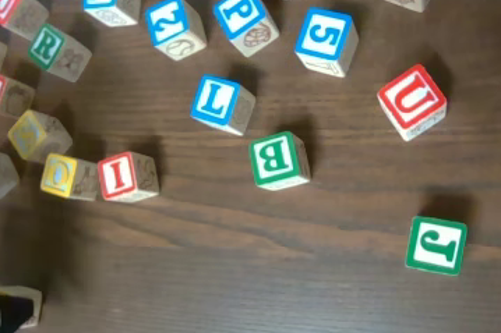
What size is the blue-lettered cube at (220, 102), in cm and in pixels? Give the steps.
Physical span ≈ 4.0 cm
Endpoints: (196, 95), (251, 113)
Span in the image = sqrt((251 - 196)^2 + (113 - 95)^2) = 58 px
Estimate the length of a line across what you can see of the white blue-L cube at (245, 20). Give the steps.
Physical span ≈ 3.1 cm
Endpoints: (225, 33), (265, 8)
Span in the image = sqrt((265 - 225)^2 + (33 - 8)^2) = 47 px
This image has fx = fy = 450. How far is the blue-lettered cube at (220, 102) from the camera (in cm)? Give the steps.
Depth = focal length * physical span / span in the image = 450 * 4.0 / 58 = 31.0 cm
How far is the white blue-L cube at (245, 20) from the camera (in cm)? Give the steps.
Depth = focal length * physical span / span in the image = 450 * 3.1 / 47 = 29.7 cm
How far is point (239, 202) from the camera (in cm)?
33.1
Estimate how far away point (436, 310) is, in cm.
28.6
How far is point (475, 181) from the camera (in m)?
0.281
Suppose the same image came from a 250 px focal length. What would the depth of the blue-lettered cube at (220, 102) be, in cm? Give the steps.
Depth = focal length * physical span / span in the image = 250 * 4.0 / 58 = 17.2 cm
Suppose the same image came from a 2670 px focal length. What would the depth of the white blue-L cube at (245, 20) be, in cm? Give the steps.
Depth = focal length * physical span / span in the image = 2670 * 3.1 / 47 = 176.1 cm
